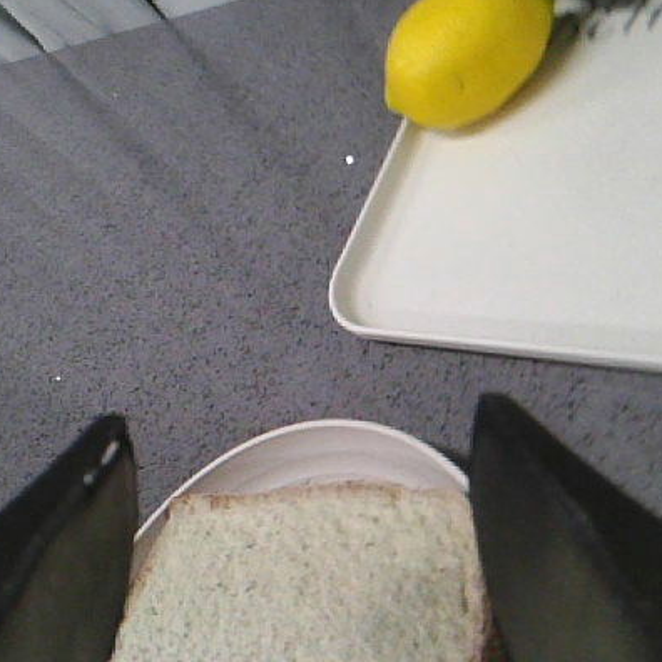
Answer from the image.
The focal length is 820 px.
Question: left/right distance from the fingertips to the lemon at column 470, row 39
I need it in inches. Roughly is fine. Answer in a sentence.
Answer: With respect to the gripper tips, the lateral displacement of the lemon at column 470, row 39 is 3 in right.

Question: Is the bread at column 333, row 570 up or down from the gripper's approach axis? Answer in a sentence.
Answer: In the gripper's frame, the vertical direction toward the bread at column 333, row 570 is down.

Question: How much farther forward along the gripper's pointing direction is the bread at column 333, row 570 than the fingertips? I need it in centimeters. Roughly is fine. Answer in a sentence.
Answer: Only counting the approach direction, the bread at column 333, row 570 is forward of the fingertip plane by 11 cm.

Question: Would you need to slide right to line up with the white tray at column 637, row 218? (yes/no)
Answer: Yes

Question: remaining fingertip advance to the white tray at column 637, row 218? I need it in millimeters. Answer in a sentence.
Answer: The fingertips would draw even with the white tray at column 637, row 218 after a forward move of 218 mm.

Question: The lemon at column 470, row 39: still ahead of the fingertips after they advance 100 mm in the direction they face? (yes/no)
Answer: Yes

